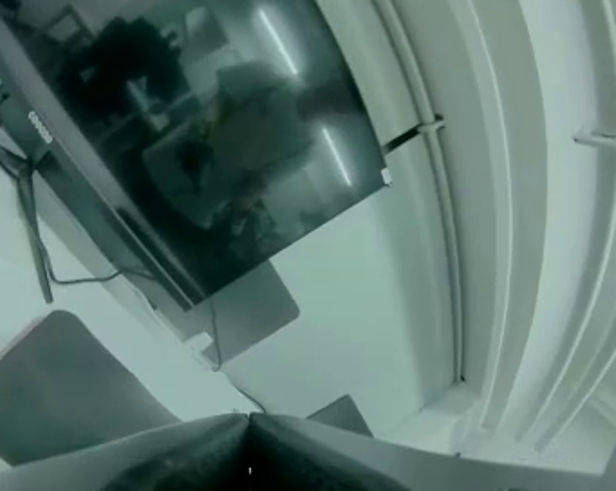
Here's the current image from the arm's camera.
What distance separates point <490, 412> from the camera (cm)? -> 203.6cm
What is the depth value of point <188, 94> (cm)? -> 28.1cm
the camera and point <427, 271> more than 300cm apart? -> no
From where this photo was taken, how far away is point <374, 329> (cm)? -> 122.5cm
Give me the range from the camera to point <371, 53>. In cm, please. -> 82.7cm
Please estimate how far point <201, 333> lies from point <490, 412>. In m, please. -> 2.715m
